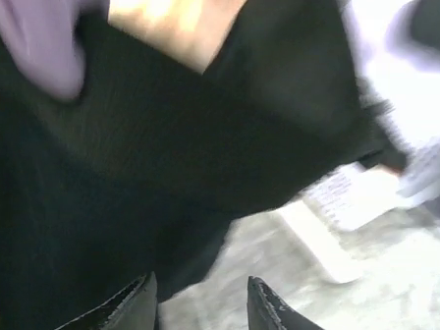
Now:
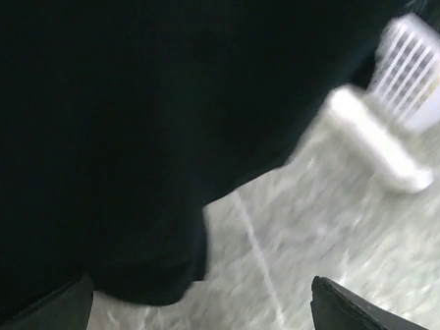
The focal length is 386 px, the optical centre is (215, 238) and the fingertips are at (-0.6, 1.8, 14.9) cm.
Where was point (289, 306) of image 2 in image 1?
out of view
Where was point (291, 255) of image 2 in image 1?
out of view
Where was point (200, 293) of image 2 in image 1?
out of view
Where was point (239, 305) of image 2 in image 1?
out of view
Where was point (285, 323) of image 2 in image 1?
out of view
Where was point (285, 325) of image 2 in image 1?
out of view
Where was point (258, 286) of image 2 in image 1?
out of view
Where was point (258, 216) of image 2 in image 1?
[210, 303]
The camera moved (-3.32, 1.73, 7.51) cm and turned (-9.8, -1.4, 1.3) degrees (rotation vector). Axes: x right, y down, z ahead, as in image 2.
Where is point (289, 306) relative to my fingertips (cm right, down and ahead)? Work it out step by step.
Same point in image 1: out of view, so can't triangulate
Depth ≈ 31.5 cm
Right of the camera = (x - centre x) × depth / focal length = (289 - 215) × 31.5 / 386 = 6.0 cm
Down from the camera = (y - centre y) × depth / focal length = (306 - 238) × 31.5 / 386 = 5.5 cm
Offset = (right, down, depth) - fingertips = (6.0, 5.5, 31.5) - (-0.6, 1.8, 14.9) = (6.6, 3.7, 16.6) cm
Would closing now pinch that exact spot? no
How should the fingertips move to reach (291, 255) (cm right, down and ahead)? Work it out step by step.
Same point in image 1: out of view, so can't triangulate
Depth ≈ 33.8 cm
Right of the camera = (x - centre x) × depth / focal length = (291 - 215) × 33.8 / 386 = 6.7 cm
Down from the camera = (y - centre y) × depth / focal length = (255 - 238) × 33.8 / 386 = 1.5 cm
Offset = (right, down, depth) - fingertips = (6.7, 1.5, 33.8) - (-0.6, 1.8, 14.9) = (7.3, -0.3, 18.9) cm
Would closing now pinch that exact spot? no
